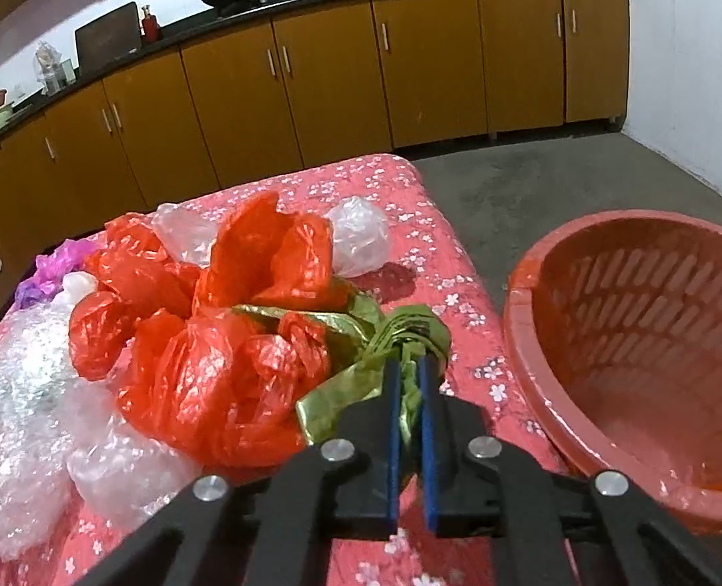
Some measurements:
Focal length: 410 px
Estimate depth: the point at (339, 193). Answer in a sentence.

The distance from the camera to the point at (339, 193) comes out to 16.0 inches.

how far between the point at (181, 107) and the point at (546, 56)
Answer in a sentence.

The vector from the point at (181, 107) to the point at (546, 56) has a length of 59.6 inches.

Say the depth of the point at (546, 56). Answer in a sentence.

From the viewpoint of this photo, the point at (546, 56) is 53.7 inches away.

What is the distance between the camera and the point at (141, 183)? Answer in a sentence.

From the lens, the point at (141, 183) is about 63.3 inches away.

Q: distance between the point at (170, 474) and the point at (141, 183)? Answer in a sentence.

The real-world distance between the point at (170, 474) and the point at (141, 183) is approximately 70.5 inches.

Tell which is farther away: the point at (170, 474) or the point at (549, 348). Answer in a sentence.

Comparing the point at (170, 474) with the point at (549, 348), the object at greater depth is the point at (549, 348).

What's the z-distance of the point at (181, 107) from the camera? Answer in a sentence.

The camera sees the point at (181, 107) at a depth of 56.1 inches.

